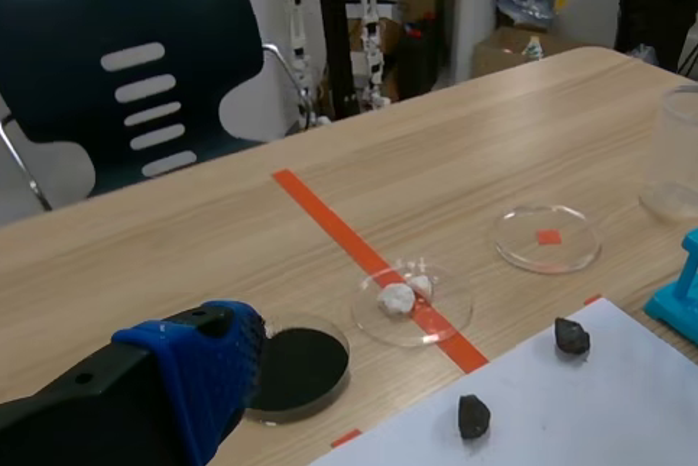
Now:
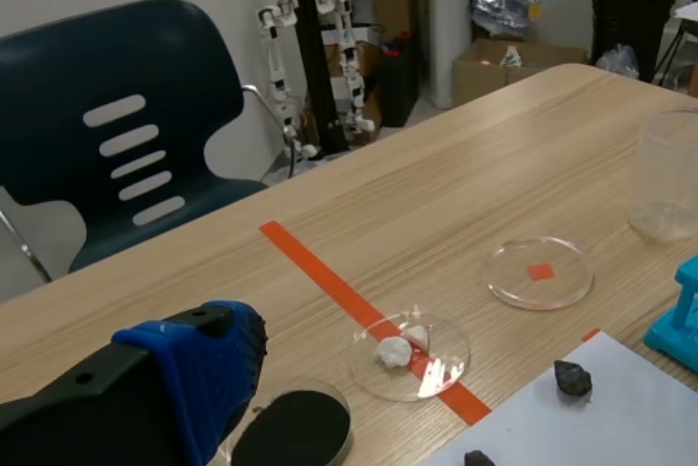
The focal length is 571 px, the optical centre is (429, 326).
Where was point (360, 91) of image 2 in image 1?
[379, 68]
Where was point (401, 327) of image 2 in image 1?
[405, 277]
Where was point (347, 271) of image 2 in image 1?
[356, 221]
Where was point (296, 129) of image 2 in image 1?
[312, 100]
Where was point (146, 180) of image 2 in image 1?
[159, 131]
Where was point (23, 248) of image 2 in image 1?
[32, 184]
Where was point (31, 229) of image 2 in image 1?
[40, 168]
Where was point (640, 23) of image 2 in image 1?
[665, 25]
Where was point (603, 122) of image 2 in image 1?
[621, 104]
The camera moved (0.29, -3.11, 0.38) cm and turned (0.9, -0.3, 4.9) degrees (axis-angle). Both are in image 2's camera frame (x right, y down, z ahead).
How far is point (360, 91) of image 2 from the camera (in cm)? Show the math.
Match in image 1: (379, 68)
Lens distortion: small
Corrected for the turn = (379, 68) rotated by (-0.9, 0.3, -4.9) degrees = (361, 84)
Parallax in y = 84 - 91 = -7 px, too small to triangulate
Depth ≈ 215.2 cm
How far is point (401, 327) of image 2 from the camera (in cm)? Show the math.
Match in image 1: (405, 277)
Lens distortion: small
Corrected for the turn = (405, 277) rotated by (-0.9, 0.3, -4.9) degrees = (404, 288)
Parallax in y = 288 - 327 = -39 px
Pixels from centre = 288 - 326 = -38 px
Depth = (focal length · move down - pixels from centre · move ahead) / parallax = (571 · (-3.11) - (-38) · 0.38) / (-39) = (-1775.81 - (-14.44)) / (-39) = -1761.37 / (-39) = 45.2 cm
